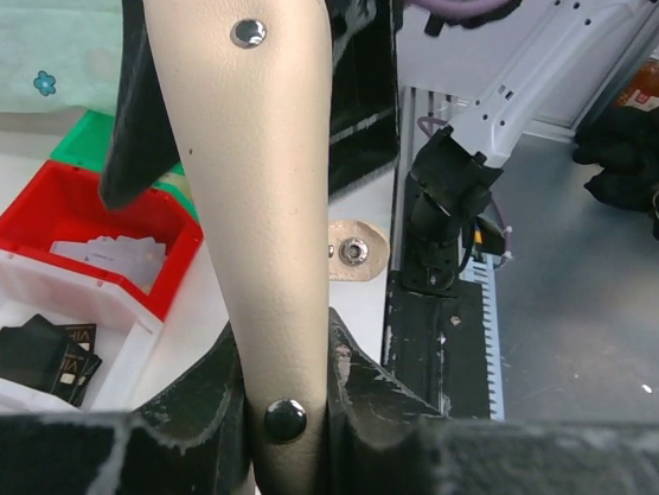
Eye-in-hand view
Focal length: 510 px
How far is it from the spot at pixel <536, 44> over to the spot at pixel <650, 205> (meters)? 0.392
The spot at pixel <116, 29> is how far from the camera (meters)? 0.528
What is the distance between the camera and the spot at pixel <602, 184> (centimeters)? 76.6
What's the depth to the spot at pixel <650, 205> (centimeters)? 75.6
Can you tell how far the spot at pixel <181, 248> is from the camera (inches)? 21.1
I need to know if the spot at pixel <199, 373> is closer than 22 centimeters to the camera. yes
